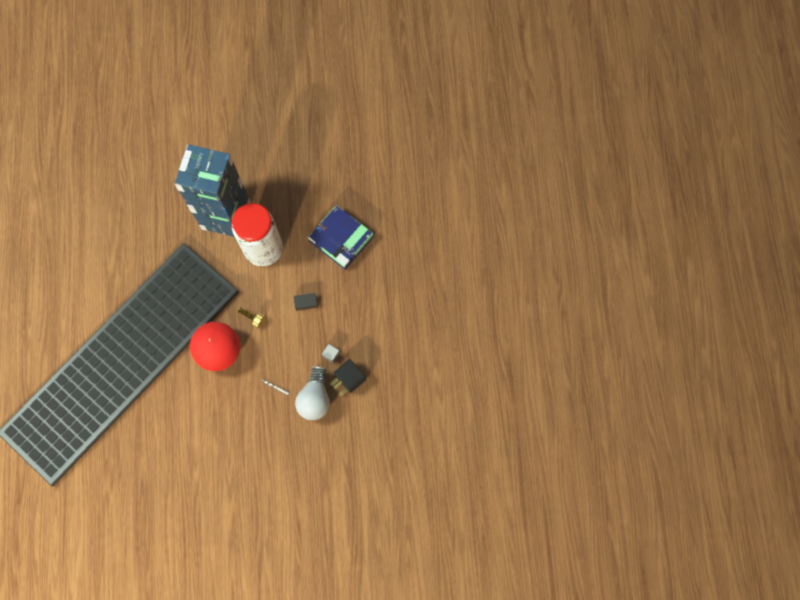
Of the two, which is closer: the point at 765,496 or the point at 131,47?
the point at 765,496

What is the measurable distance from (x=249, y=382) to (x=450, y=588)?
46.4 centimetres

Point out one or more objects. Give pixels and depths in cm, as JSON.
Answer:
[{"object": "plug", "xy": [348, 377], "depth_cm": 168.3}, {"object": "keyboard", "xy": [117, 364], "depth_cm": 171.5}]

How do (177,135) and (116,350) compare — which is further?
(177,135)

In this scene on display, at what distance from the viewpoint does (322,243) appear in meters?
1.76

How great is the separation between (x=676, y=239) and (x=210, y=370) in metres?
0.81

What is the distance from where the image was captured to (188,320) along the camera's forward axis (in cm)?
173.3

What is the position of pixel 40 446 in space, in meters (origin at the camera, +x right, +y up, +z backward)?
(-0.581, -0.237, -1.680)

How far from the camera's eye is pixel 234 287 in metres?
1.75

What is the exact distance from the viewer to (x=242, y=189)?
1.73 m

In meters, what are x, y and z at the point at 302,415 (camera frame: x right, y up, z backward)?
(-0.156, -0.185, -1.666)

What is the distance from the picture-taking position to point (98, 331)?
5.689 feet

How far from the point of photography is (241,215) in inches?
65.19

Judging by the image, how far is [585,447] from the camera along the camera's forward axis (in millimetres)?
1679

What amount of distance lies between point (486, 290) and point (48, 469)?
772mm

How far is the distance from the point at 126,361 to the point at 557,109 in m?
0.86

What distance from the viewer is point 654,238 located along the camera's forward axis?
1774 millimetres
